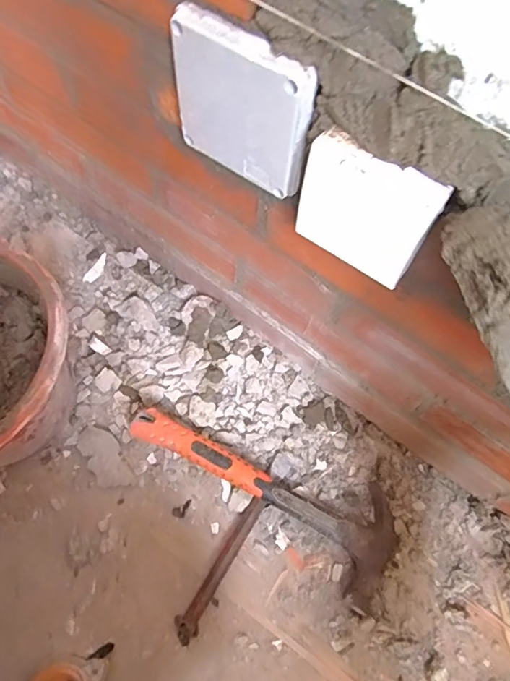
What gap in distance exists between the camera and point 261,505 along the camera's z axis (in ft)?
1.729

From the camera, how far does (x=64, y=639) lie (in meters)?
0.483

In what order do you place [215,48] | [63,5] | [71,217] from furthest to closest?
[71,217] → [63,5] → [215,48]

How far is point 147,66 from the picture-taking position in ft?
1.195

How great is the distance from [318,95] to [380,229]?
91 mm

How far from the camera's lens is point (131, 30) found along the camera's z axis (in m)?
0.346

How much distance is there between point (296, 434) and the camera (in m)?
0.566

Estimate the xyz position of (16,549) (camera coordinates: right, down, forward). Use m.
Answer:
(-0.255, 0.224, 0.509)

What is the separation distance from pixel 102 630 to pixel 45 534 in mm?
116

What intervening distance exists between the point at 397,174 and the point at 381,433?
0.377 m

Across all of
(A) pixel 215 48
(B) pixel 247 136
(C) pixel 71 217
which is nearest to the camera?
(A) pixel 215 48

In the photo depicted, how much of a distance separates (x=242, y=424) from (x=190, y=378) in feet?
0.283

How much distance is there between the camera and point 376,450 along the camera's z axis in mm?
570

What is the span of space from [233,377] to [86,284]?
0.794 ft

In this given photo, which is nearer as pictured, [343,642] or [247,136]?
[247,136]

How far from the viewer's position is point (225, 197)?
17.20 inches

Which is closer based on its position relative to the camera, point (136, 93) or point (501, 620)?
point (136, 93)

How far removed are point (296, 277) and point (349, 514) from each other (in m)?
0.279

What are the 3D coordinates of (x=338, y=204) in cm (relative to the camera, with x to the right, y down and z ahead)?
(5.6, -9.1, 31.8)

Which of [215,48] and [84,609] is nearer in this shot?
[215,48]

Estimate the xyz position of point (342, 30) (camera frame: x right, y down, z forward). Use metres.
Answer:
(0.049, -0.174, 0.266)

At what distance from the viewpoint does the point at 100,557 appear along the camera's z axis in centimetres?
51.3

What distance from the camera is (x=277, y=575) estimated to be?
514 millimetres
